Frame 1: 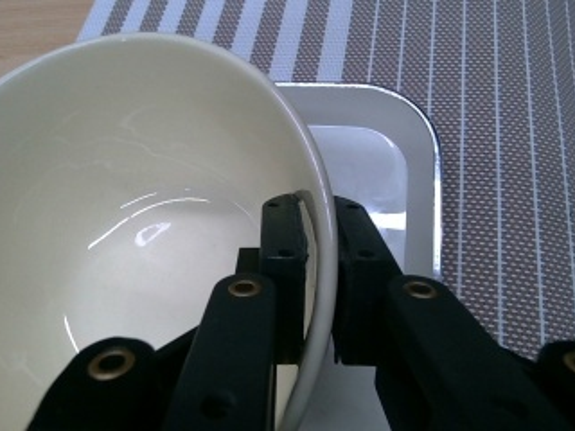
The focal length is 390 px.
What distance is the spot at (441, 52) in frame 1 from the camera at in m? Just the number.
0.17

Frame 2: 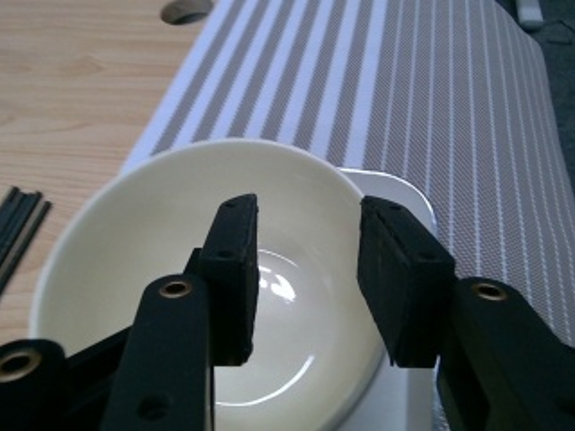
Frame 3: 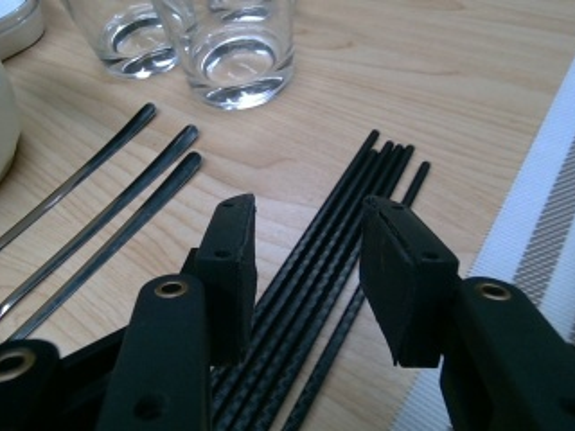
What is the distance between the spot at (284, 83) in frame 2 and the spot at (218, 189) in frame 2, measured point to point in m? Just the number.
0.14

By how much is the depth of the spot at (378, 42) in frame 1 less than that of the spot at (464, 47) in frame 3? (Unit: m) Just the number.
0.05

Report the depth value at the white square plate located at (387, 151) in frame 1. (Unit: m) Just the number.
0.16

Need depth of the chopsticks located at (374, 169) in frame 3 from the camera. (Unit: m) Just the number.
0.18

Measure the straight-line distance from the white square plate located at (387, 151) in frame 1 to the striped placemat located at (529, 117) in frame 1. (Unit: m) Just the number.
0.06

